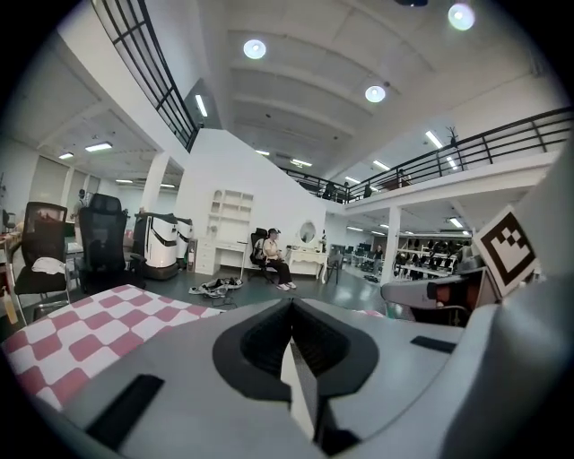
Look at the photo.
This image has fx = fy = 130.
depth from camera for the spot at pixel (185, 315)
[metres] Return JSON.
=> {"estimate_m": 0.326}
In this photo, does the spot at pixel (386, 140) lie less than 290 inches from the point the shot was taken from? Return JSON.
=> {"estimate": true}
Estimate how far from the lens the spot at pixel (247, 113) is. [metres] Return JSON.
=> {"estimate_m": 4.528}
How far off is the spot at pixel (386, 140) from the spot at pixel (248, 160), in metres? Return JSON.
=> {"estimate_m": 4.591}
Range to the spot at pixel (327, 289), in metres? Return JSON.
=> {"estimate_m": 2.829}
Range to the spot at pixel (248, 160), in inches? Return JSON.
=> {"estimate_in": 120.9}
